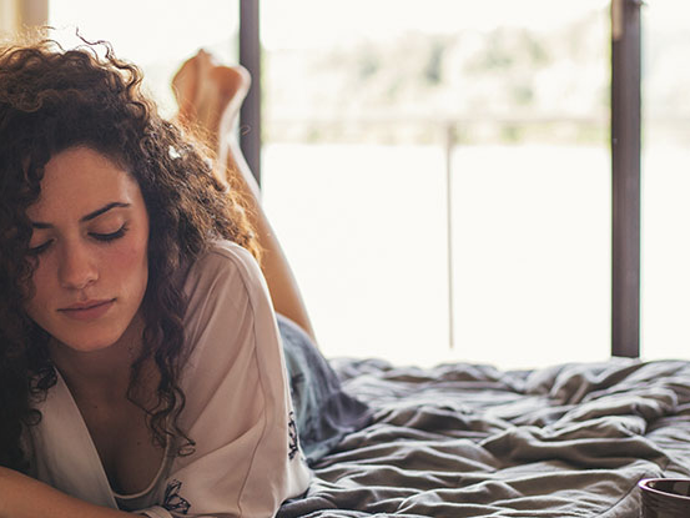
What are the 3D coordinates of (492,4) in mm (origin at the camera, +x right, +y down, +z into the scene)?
(529, -918, 4496)

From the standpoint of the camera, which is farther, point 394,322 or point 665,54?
point 665,54

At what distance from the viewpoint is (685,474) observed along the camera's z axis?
159cm

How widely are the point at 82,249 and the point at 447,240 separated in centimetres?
320

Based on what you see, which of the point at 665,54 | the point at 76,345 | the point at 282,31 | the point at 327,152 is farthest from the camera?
the point at 665,54

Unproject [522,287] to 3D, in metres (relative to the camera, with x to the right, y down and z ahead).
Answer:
(0.66, 0.11, 4.67)

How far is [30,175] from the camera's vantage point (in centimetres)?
117

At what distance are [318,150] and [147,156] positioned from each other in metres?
3.40

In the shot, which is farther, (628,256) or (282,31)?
(282,31)

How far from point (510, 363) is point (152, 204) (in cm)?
276

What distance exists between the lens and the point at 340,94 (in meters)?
5.84

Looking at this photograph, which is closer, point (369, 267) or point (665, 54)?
point (369, 267)

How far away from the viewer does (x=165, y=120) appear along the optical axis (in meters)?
1.38

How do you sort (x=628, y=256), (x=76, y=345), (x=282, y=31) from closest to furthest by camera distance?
(x=76, y=345)
(x=628, y=256)
(x=282, y=31)

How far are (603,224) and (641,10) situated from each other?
1350 millimetres

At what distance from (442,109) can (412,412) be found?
4.61 metres

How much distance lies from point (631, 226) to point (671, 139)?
124 centimetres

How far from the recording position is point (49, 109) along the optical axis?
1.21 m

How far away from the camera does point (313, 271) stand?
15.6 feet

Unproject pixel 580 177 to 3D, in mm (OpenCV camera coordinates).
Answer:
(864, -298, 4594)

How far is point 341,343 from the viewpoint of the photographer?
4.57m

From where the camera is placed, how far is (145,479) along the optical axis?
1368mm

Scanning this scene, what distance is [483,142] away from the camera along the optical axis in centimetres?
445
